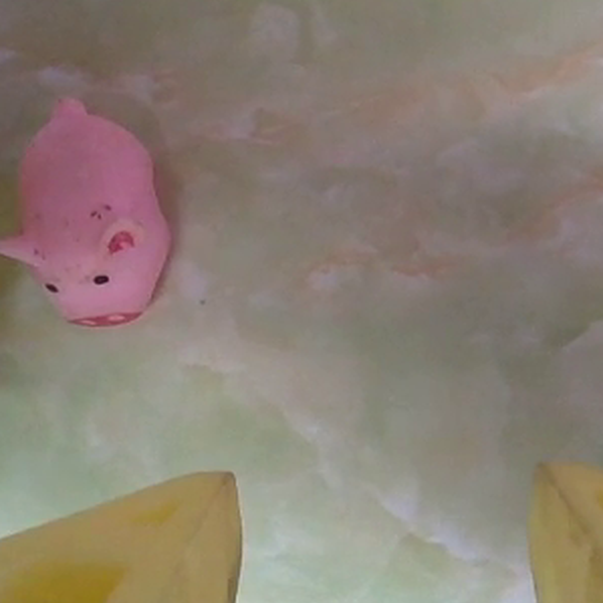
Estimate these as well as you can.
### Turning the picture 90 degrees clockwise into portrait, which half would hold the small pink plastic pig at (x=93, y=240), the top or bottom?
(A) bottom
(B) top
B

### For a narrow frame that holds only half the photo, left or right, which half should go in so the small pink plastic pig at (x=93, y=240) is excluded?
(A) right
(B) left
A

